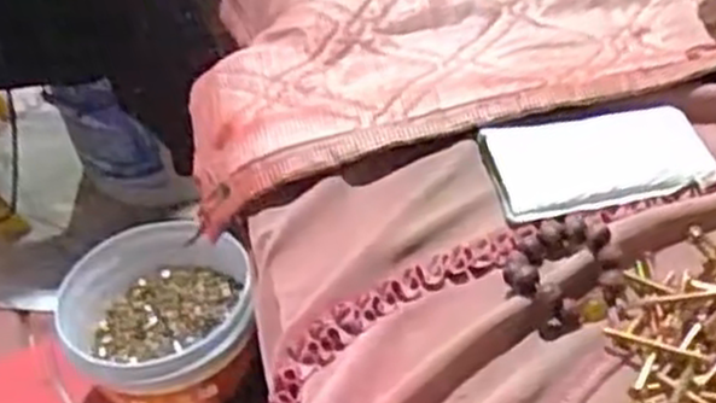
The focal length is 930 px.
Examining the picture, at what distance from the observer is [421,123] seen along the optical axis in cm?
70.4

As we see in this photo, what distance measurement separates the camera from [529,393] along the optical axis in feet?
1.749

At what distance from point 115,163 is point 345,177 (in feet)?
2.425

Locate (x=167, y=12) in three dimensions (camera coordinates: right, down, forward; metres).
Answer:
(-0.207, -0.206, 1.112)

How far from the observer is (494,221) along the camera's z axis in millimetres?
648

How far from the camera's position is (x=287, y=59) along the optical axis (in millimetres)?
784

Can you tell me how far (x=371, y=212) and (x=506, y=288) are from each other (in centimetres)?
11.8

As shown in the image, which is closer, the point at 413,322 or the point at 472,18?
the point at 413,322

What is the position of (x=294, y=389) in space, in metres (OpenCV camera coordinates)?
(-0.038, 0.114, 0.563)

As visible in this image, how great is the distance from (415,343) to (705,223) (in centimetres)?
22.6

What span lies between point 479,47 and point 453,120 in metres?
0.119

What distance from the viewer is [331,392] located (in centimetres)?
55.3

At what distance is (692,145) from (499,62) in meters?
0.179

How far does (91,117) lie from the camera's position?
1270 mm

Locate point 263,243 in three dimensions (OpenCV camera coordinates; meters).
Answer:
(-0.064, 0.030, 0.663)

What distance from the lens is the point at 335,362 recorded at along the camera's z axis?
57.3 cm

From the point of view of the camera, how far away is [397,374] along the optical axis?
54.8 cm

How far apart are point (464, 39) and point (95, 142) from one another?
0.676m

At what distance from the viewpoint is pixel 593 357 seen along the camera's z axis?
21.74 inches
